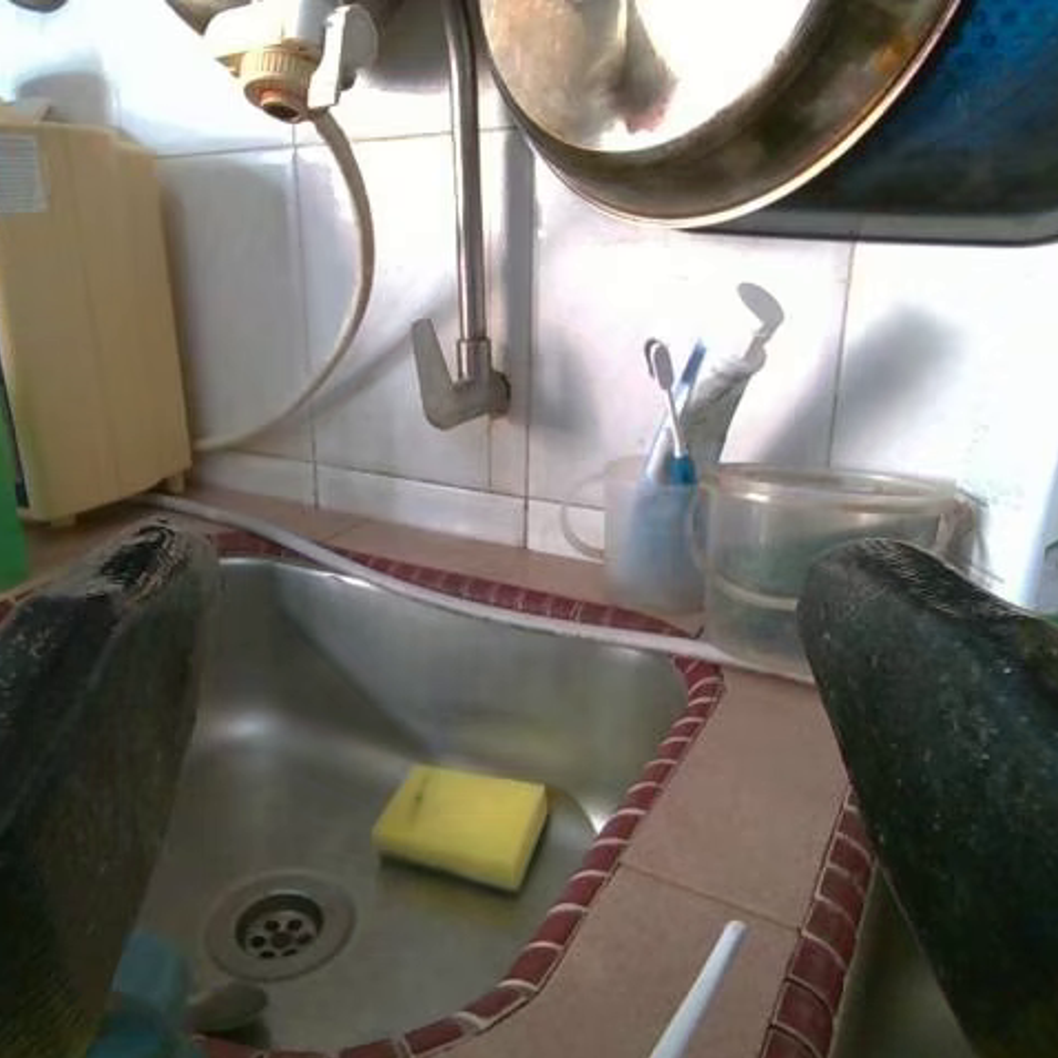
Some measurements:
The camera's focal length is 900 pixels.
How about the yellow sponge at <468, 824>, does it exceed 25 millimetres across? yes
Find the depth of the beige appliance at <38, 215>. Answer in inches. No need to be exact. About 24 inches from the camera.
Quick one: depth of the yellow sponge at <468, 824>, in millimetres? It's about 541 millimetres away.
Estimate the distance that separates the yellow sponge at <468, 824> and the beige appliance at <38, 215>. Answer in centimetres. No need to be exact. Roughly 48 centimetres.
